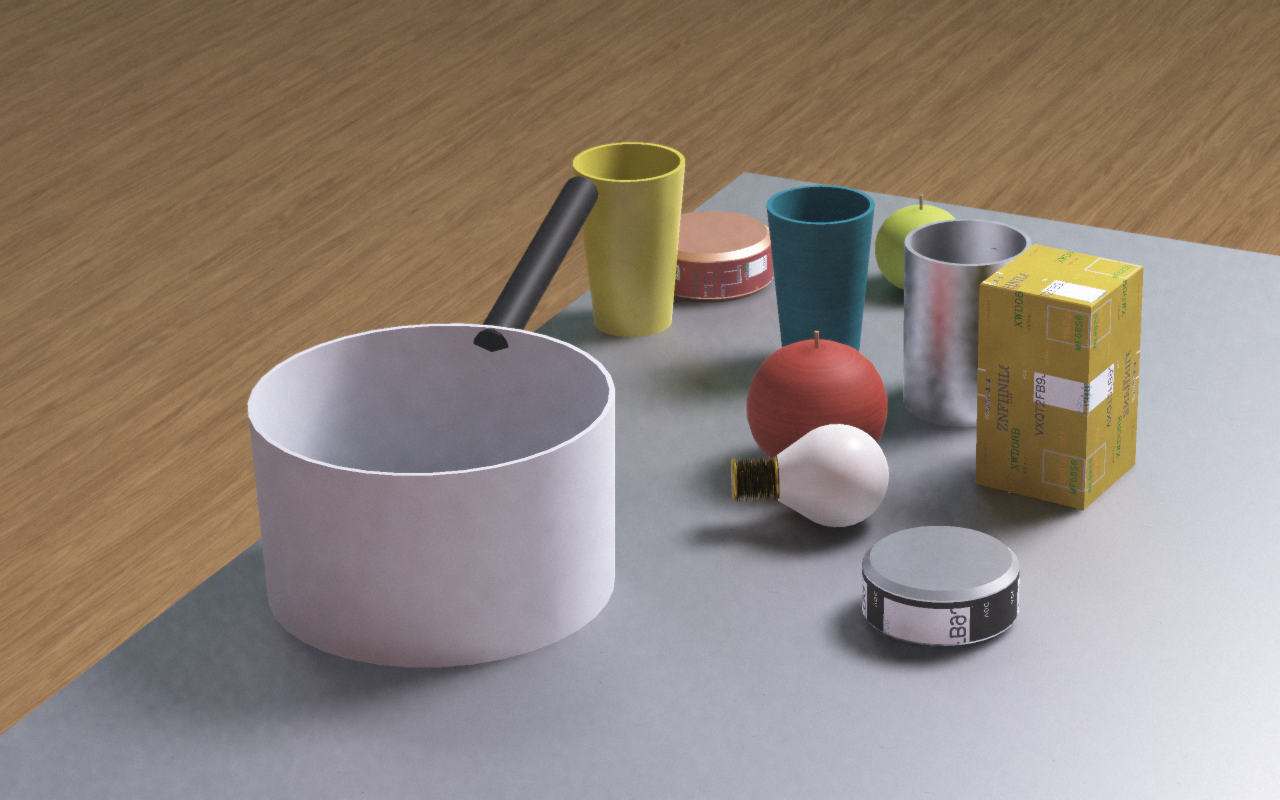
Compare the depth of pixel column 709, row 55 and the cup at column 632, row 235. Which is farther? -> pixel column 709, row 55
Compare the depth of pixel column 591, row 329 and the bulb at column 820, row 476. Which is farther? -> pixel column 591, row 329
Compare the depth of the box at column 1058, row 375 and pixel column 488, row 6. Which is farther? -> pixel column 488, row 6
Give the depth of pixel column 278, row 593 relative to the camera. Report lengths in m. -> 1.86
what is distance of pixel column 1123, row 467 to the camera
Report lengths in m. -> 2.01
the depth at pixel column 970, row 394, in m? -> 2.07
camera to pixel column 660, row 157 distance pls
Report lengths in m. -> 2.22
